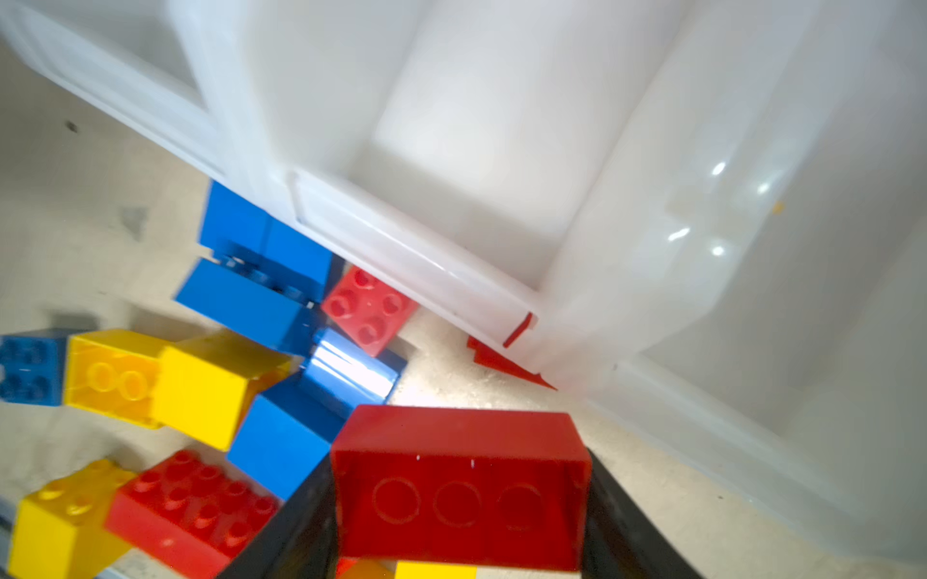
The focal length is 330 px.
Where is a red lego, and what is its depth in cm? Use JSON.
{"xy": [458, 485], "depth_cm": 7.5}
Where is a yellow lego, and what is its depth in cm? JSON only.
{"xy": [217, 368], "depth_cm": 13.9}
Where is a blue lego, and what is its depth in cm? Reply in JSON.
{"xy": [287, 431], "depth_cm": 13.6}
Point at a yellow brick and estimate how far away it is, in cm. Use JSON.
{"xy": [114, 366], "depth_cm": 15.3}
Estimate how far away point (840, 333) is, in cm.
13.6
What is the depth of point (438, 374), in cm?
16.0
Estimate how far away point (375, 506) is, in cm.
7.6
